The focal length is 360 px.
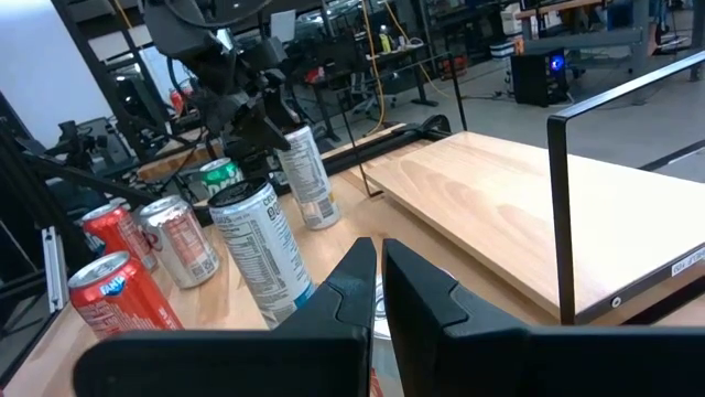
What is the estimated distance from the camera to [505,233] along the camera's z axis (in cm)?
32.6

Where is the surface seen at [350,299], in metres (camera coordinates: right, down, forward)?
(0.000, 0.019, 0.067)

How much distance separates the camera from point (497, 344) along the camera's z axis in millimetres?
40

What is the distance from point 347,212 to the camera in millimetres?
563

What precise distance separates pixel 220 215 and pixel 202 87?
0.199 metres

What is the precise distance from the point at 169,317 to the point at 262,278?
6.00 inches

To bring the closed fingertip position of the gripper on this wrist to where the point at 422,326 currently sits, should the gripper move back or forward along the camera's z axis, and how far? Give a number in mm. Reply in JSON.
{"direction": "back", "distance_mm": 43}

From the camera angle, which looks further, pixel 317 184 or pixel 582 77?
pixel 582 77

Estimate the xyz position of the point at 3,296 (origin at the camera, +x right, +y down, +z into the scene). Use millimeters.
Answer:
(-710, 200, 719)

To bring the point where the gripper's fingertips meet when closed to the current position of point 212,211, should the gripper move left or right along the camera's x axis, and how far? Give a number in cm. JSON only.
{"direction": "left", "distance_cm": 13.1}

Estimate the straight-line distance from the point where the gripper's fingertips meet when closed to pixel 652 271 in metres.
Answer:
0.243

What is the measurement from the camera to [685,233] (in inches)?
10.36

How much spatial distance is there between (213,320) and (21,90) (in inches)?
132.97

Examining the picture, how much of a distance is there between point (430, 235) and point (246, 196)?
22.6cm

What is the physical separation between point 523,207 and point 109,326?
424 mm

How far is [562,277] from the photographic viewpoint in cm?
21.8

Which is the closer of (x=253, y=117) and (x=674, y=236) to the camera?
(x=674, y=236)

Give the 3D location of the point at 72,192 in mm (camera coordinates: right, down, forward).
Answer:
(-607, -11, 763)

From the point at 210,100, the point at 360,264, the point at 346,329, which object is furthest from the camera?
the point at 210,100

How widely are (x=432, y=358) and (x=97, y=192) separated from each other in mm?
912

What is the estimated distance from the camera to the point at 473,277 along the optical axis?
334 millimetres

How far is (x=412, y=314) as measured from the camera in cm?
7.2

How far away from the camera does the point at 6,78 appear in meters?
2.633

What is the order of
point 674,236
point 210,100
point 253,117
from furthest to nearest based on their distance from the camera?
1. point 253,117
2. point 210,100
3. point 674,236

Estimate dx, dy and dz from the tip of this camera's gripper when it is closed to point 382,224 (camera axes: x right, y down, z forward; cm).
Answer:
(3.1, 1.8, 38.1)

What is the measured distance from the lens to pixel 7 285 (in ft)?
2.472

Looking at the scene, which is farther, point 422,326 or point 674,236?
point 674,236
